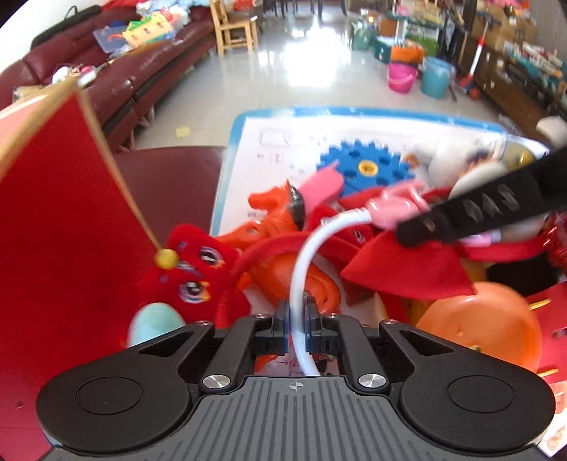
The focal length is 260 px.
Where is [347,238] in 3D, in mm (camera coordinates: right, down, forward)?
(39, -2, 192)

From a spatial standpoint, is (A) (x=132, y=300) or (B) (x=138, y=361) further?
(A) (x=132, y=300)

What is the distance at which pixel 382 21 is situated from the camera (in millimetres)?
1879

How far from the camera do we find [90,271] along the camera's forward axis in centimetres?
13.4

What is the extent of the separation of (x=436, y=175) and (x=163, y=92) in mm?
1627

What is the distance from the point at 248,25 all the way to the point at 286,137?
2.254m

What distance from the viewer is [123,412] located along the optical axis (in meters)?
0.042

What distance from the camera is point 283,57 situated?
1.806 metres

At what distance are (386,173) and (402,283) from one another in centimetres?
17.7

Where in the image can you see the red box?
(63, 199)

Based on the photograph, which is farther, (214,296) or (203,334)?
(214,296)

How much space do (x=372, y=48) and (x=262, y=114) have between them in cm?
233.1

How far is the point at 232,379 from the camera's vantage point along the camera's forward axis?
6.2cm

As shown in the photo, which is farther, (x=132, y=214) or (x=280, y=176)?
(x=280, y=176)

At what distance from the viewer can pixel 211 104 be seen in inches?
53.52

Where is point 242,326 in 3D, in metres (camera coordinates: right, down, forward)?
(-0.019, 0.032, 0.095)

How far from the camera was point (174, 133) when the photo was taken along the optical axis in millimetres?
1212

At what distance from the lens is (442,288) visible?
6.09 inches
